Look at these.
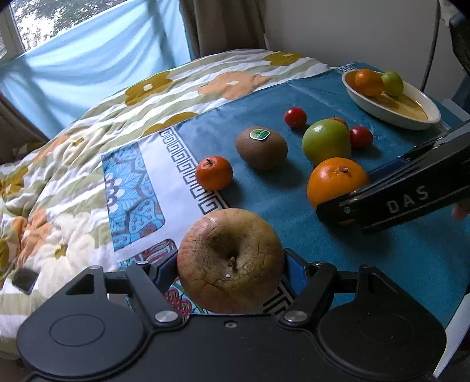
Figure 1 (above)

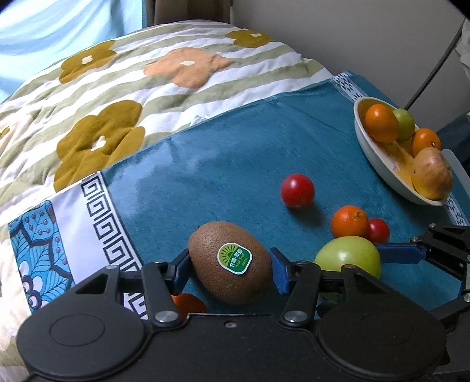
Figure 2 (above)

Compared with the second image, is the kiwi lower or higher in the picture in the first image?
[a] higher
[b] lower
[a]

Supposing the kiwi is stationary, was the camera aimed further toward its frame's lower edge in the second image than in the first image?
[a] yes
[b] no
[b]

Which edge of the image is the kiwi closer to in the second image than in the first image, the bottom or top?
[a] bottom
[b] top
[a]

